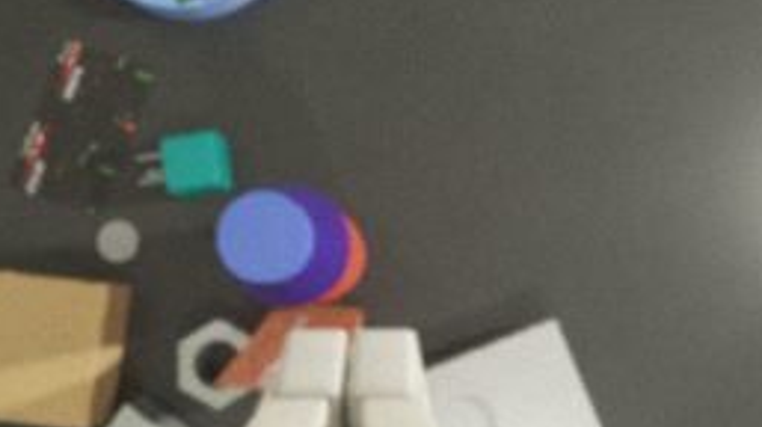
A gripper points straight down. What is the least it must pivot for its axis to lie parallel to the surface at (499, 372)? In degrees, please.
90
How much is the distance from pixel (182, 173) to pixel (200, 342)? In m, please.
0.086
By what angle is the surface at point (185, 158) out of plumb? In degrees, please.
90
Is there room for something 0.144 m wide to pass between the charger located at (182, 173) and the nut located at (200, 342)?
No.
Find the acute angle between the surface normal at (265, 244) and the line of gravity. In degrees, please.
0
